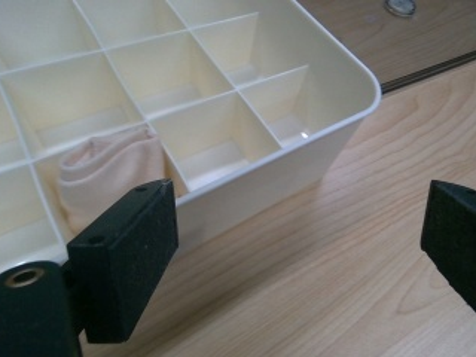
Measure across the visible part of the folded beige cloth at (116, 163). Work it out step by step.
Real span ≈ 5.3 cm
Edges: (60, 200), (156, 138)
Apparent span = √((156 − 60)² + (200 − 138)²) = 114 px
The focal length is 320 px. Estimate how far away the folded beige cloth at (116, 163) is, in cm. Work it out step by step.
Distance from the camera = focal length × real span / apparent span = 320 × 5.3 / 114 = 14.9 cm
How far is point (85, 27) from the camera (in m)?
0.215
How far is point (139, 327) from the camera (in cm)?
16.9
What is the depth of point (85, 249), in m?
0.062
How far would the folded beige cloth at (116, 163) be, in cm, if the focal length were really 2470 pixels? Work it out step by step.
Distance from the camera = focal length × real span / apparent span = 2470 × 5.3 / 114 = 114.8 cm
